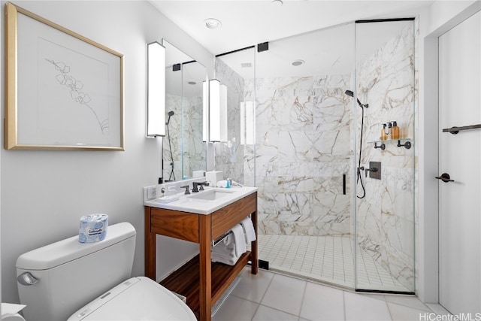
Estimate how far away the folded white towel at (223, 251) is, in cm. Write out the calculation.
Edges: (211, 256), (239, 256)
Physical size ≈ 25.0 cm
Size in pixels = 239 - 211 = 28 px
Focal length ≈ 240 px
Depth = focal length · physical size / size in pixels = 240 · 25.0 / 28 = 214.3 cm
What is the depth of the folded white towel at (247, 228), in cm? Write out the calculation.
Edges: (245, 218), (252, 241)
Physical size ≈ 21.1 cm
Size in pixels = √((252 - 245)² + (241 - 218)²) = 24 px
Depth = focal length · physical size / size in pixels = 240 · 21.1 / 24 = 211.0 cm
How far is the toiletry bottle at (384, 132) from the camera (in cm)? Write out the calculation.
Edges: (384, 123), (383, 140)
Physical size ≈ 16.3 cm
Size in pixels = √((384 - 383)² + (140 - 123)²) = 17 px
Depth = focal length · physical size / size in pixels = 240 · 16.3 / 17 = 230.1 cm
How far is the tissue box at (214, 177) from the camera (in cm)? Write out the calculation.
Edges: (205, 178), (223, 178)
Physical size ≈ 17.8 cm
Size in pixels = 223 - 205 = 18 px
Depth = focal length · physical size / size in pixels = 240 · 17.8 / 18 = 237.3 cm
